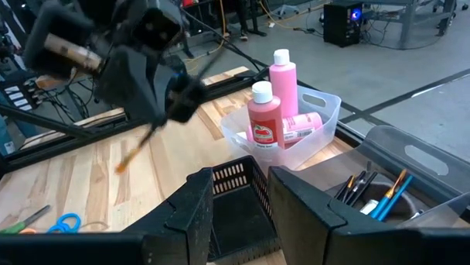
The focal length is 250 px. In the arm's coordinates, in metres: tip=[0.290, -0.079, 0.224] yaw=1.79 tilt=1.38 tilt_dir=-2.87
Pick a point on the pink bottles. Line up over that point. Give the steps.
Pink bottles: at (265, 116)
Going straight down, the gripper lands: below the image
Gap right in the image: about 0.029 m
Gap up in the image: about 0.240 m
Image right, in the arm's axes = (cos(yaw), sin(yaw)) = (cos(1.79), sin(1.79)) = (-0.217, 0.976)
Image up, in the arm's axes = (-sin(yaw), cos(yaw)) = (-0.976, -0.217)
Move = gap right * image right + gap up * image up = 0.029 * (-0.217, 0.976) + 0.240 * (-0.976, -0.217) = (-0.241, -0.024) m
Target = tip + move = (0.290, -0.079) + (-0.241, -0.024) = (0.049, -0.103) m
Length of the move = sqrt((-0.241)^2 + (-0.024)^2) = 0.242 m
Lined up before moving (within 0.02 m)? 0.242 >= 0.02, so no
